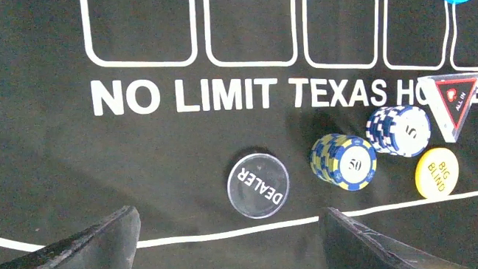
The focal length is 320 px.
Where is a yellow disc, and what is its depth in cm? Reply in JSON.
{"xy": [438, 164], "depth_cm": 30.1}
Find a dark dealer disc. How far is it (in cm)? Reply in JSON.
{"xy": [257, 184], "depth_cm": 24.8}
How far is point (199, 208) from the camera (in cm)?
23.7
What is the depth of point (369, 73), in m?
0.269
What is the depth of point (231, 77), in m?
0.232
